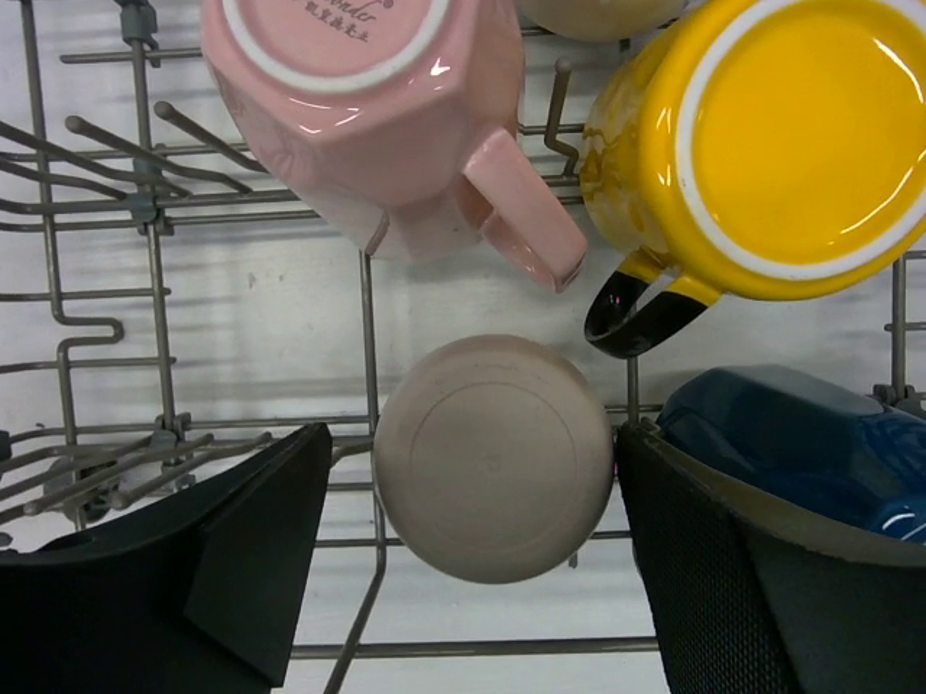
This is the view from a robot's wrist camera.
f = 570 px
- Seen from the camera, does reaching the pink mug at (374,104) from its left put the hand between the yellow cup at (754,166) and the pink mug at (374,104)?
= no
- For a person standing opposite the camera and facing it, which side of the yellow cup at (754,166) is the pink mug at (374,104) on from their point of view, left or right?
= right
